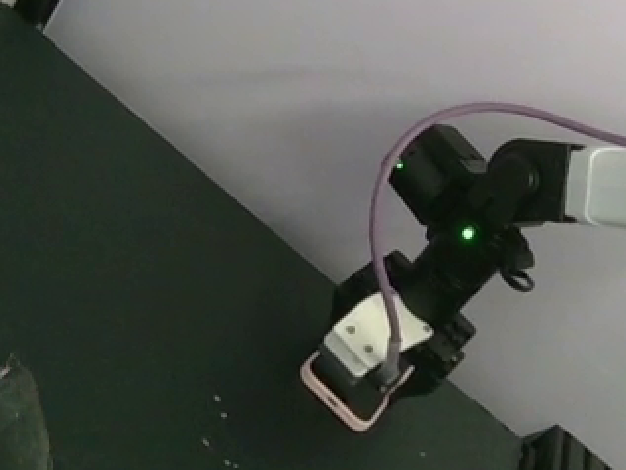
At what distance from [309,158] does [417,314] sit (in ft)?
0.84

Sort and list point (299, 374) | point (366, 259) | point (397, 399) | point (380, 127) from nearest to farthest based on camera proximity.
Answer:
point (299, 374), point (397, 399), point (380, 127), point (366, 259)

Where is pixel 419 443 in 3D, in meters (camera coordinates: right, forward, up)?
(0.096, 0.703, -0.183)

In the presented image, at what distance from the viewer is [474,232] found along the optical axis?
0.58m

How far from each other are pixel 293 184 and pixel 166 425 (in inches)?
13.31

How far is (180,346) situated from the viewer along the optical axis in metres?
0.62

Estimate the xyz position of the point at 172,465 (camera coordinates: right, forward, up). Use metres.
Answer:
(-0.092, 0.547, -0.152)

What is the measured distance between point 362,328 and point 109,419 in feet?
0.62

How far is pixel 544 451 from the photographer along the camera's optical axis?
811 mm

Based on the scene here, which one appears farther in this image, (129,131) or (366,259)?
(366,259)

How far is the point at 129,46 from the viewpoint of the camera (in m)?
0.84

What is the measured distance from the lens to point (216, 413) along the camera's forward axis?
59.6 centimetres

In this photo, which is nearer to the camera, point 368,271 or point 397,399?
point 368,271

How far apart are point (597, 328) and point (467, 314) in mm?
134

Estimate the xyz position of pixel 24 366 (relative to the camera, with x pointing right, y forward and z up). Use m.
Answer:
(-0.185, 0.535, -0.084)

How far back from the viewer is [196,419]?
58.4cm

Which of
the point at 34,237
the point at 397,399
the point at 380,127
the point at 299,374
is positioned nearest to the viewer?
the point at 34,237

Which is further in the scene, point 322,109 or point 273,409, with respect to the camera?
point 322,109

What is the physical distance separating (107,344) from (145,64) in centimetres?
36.8

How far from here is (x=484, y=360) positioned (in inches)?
33.16

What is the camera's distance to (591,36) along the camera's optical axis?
0.67 m

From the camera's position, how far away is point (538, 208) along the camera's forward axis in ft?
1.78

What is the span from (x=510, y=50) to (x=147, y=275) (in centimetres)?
37.8
